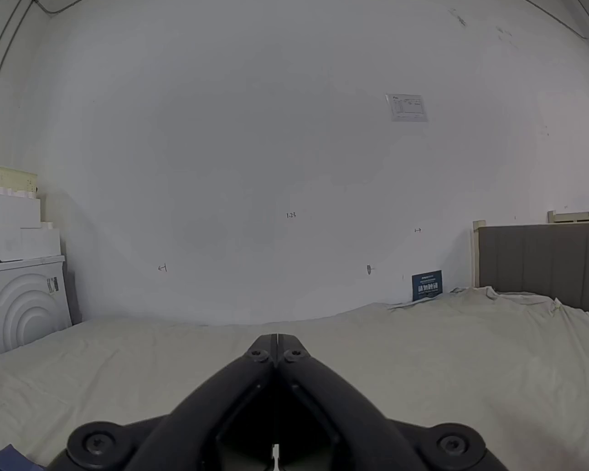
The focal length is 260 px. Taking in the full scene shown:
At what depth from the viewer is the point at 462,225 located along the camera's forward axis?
47.12 inches

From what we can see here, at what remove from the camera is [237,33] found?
44.61 inches

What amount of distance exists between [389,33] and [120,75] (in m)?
1.639

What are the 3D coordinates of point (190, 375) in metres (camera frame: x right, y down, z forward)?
(-0.283, 0.394, 0.617)

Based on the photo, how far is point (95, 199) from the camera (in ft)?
3.701

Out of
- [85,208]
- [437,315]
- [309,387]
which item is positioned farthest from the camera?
[85,208]

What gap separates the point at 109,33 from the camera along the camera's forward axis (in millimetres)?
1089

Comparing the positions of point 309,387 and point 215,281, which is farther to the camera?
point 215,281

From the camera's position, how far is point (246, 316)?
3.792 ft

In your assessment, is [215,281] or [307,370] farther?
[215,281]

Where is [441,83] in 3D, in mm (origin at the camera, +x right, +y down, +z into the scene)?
(878, -872, 1186)

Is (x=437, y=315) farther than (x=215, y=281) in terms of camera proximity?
No

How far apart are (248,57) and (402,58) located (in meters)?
0.871

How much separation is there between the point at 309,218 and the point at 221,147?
53.7 cm

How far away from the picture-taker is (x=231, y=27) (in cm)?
113.0

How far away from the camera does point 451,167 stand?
1192mm

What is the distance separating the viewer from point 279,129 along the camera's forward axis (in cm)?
115.7

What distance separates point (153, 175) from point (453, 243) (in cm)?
156.9

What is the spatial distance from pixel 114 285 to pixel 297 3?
6.379 feet

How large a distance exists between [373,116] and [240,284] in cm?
104.8

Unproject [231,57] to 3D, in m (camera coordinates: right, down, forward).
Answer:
(-0.324, -0.950, 1.138)

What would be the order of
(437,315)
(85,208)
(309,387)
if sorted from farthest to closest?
(85,208), (437,315), (309,387)

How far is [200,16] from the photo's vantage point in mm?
1118
